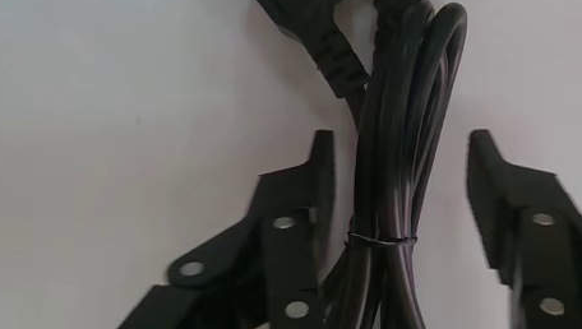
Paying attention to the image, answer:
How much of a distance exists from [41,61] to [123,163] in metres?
0.036

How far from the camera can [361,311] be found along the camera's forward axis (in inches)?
6.05

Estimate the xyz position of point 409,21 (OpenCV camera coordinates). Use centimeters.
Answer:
(3.3, -4.0, 15.2)

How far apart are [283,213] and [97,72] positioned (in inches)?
3.06

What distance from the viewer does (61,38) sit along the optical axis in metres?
0.168

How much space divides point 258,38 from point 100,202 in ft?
0.219

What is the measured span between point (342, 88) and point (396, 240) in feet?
0.151

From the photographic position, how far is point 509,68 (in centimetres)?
17.7

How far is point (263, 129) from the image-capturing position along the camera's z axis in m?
0.175

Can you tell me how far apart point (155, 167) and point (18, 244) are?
0.138 feet

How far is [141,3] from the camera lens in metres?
0.170

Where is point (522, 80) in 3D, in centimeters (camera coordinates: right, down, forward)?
(7.8, -2.8, 17.8)

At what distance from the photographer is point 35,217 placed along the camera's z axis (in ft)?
0.557

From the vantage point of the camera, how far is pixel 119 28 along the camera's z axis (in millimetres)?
169

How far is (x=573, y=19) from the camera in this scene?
178mm

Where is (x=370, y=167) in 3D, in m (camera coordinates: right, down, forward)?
(0.023, 0.001, 0.154)

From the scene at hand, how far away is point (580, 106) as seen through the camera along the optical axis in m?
0.180

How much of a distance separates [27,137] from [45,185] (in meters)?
0.014
